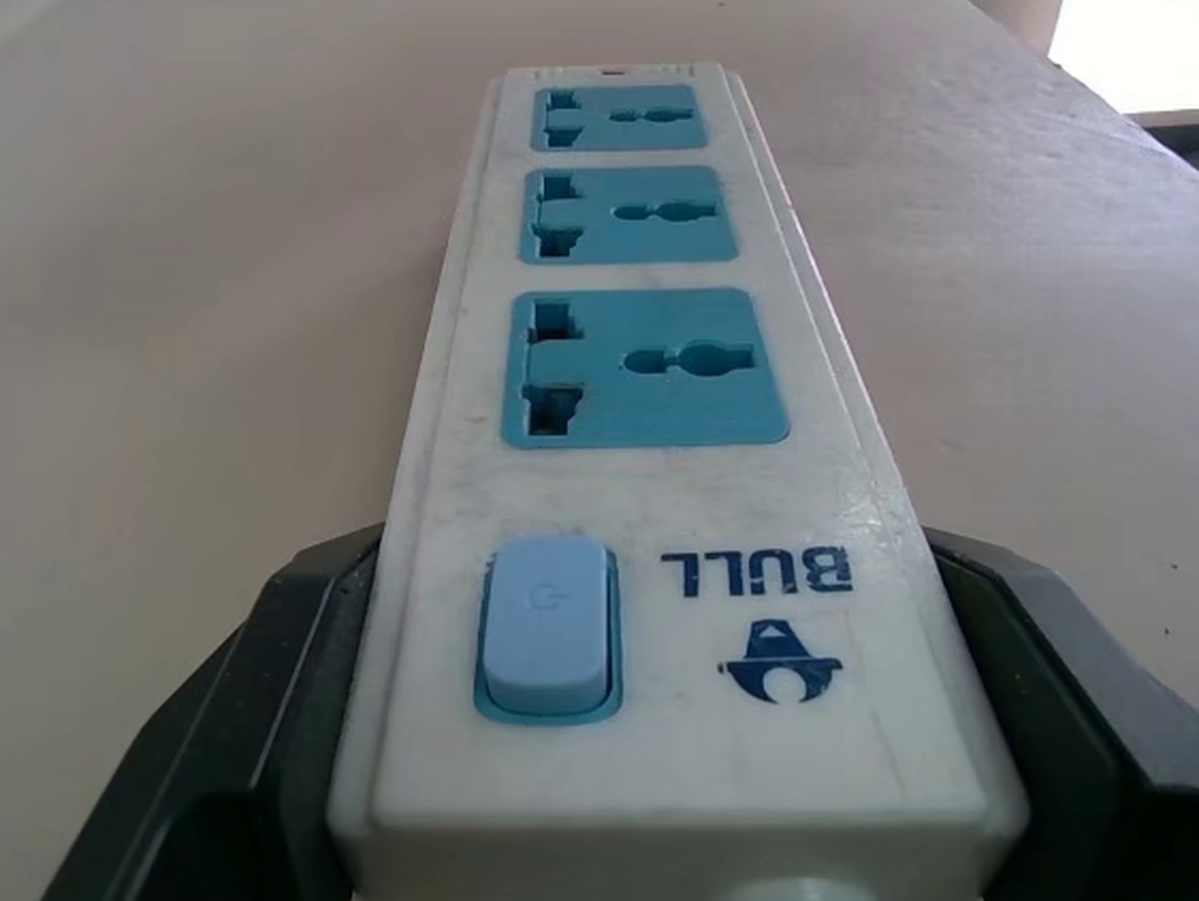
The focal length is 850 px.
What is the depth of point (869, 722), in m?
0.07
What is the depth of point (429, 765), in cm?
6.7
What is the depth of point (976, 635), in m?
0.08
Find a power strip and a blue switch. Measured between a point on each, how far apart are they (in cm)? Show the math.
Power strip: at (670, 718), depth ≈ 6.9 cm
Blue switch: at (551, 635), depth ≈ 7.1 cm
Offset across the image ≈ 1.2 cm
Depth offset = 7.1 − 6.9 = 0.2 cm
Distance = √(offset across the image² + depth offset²) = √(1.2² + 0.2²) = 1.2 cm
